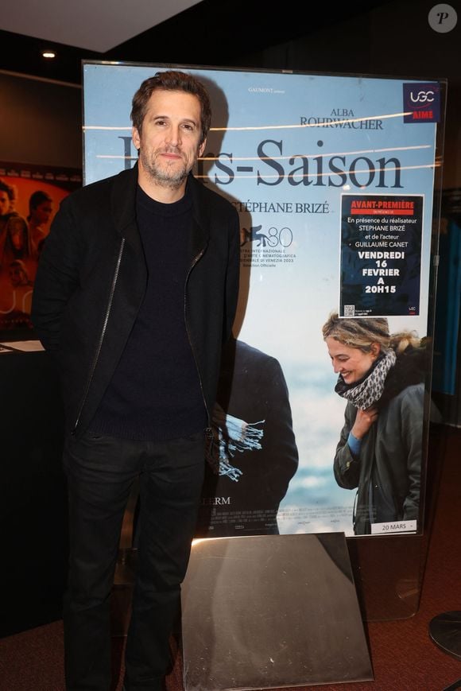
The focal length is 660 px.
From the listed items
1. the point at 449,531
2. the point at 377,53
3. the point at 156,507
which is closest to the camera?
the point at 156,507

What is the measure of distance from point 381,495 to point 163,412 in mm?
1044

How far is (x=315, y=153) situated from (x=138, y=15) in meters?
3.21

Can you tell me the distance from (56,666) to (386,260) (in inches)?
68.3

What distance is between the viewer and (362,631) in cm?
218

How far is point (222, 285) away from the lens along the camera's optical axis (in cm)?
185

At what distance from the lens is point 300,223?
86.2 inches

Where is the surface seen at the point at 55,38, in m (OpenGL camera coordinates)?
(-1.41, 2.46, -5.31)

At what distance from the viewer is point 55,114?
258 inches

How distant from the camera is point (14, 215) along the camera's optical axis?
6.09m

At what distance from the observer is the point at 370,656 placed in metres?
2.28

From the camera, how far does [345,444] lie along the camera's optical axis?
2346 millimetres

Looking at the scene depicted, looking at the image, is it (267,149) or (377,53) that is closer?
(267,149)

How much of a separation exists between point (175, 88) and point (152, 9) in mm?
3331

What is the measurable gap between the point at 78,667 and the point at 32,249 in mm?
4961

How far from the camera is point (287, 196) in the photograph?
2168mm

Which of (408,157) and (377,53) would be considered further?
(377,53)

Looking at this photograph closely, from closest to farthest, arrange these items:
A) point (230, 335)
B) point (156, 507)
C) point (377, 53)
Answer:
point (156, 507)
point (230, 335)
point (377, 53)

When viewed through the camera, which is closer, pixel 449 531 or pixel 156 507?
pixel 156 507

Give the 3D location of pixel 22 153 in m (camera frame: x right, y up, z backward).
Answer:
(-1.97, 1.82, -6.27)

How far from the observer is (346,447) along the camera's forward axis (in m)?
2.35

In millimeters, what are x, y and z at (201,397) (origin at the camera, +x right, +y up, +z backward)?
(-79, -141, -1803)

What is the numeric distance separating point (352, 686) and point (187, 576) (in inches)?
24.5
